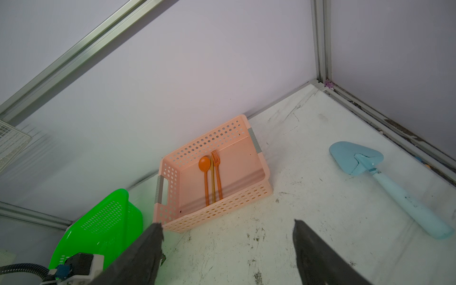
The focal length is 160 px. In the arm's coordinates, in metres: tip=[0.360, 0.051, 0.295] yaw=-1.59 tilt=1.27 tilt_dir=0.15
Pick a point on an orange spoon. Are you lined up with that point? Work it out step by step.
Orange spoon: at (205, 161)
Where the gripper would land if lowered straight down: (302, 274)
Offset right in the picture ≈ -0.198 m
Offset up in the picture ≈ 0.265 m
Picture right, in the arm's axes = (cos(yaw), sin(yaw)) = (cos(-1.59), sin(-1.59)) = (-0.019, -1.000)
Picture up, in the arm's axes = (-sin(yaw), cos(yaw)) = (1.000, -0.019)
Move = offset right * picture right + offset up * picture up = -0.198 * (-0.019, -1.000) + 0.265 * (1.000, -0.019) = (0.269, 0.193) m
New position = tip + move = (0.360, 0.051) + (0.269, 0.193) = (0.629, 0.244) m
Length of the move = sqrt(0.269^2 + 0.193^2) = 0.331 m
Lined up (within 0.02 m)? 0.331 >= 0.02, so no
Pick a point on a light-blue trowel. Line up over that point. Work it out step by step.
Light-blue trowel: at (357, 158)
Where the gripper would land if lowered straight down: (302, 274)
Offset right in the picture ≈ 0.157 m
Offset up in the picture ≈ 0.156 m
Picture right, in the arm's axes = (cos(yaw), sin(yaw)) = (cos(-1.59), sin(-1.59)) = (-0.019, -1.000)
Picture up, in the arm's axes = (-sin(yaw), cos(yaw)) = (1.000, -0.019)
Move = offset right * picture right + offset up * picture up = 0.157 * (-0.019, -1.000) + 0.156 * (1.000, -0.019) = (0.153, -0.160) m
New position = tip + move = (0.360, 0.051) + (0.153, -0.160) = (0.513, -0.109) m
Length of the move = sqrt(0.153^2 + (-0.160)^2) = 0.221 m
Already lined up (within 0.02 m)? 0.221 >= 0.02, so no
